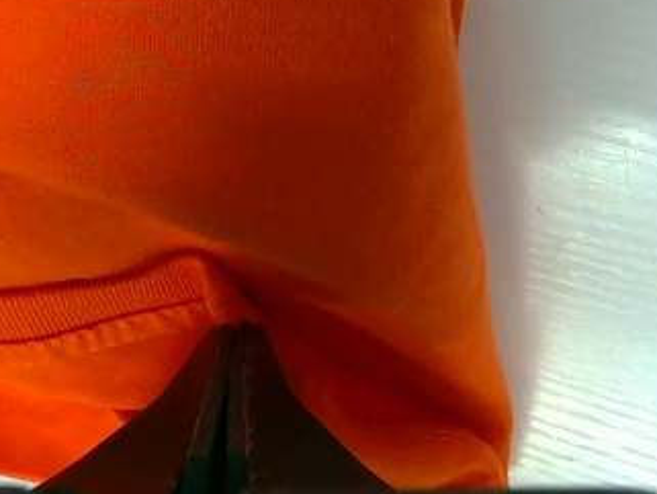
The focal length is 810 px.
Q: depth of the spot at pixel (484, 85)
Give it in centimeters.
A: 14.9 cm.
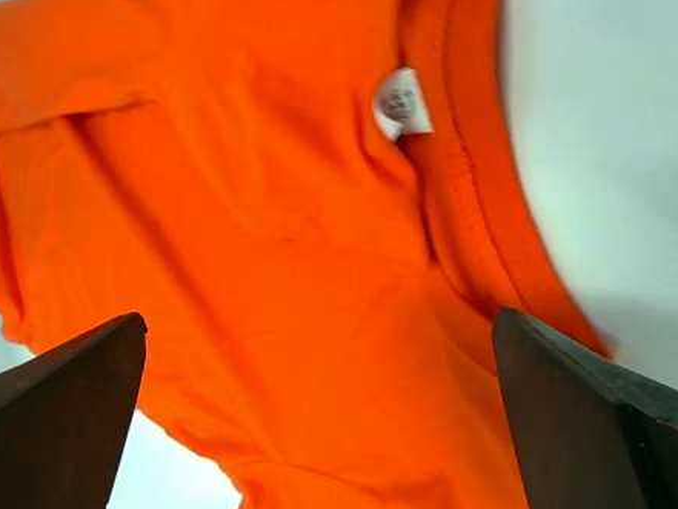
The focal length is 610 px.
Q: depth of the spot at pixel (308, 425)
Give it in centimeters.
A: 31.5 cm.
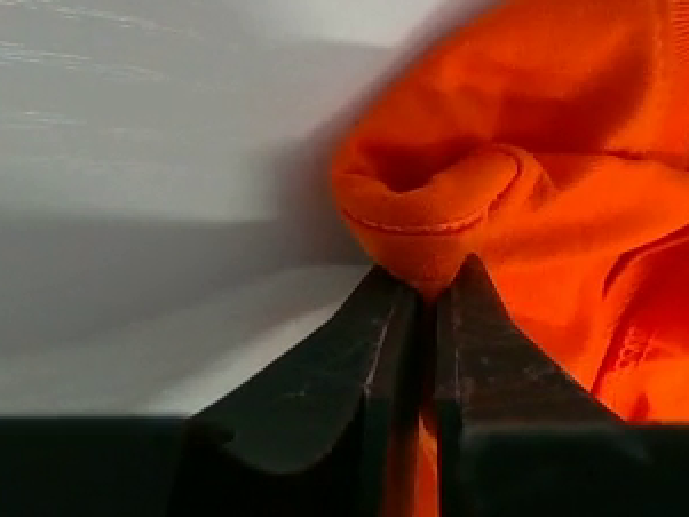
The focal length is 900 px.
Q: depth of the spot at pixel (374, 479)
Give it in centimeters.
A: 8.0 cm.
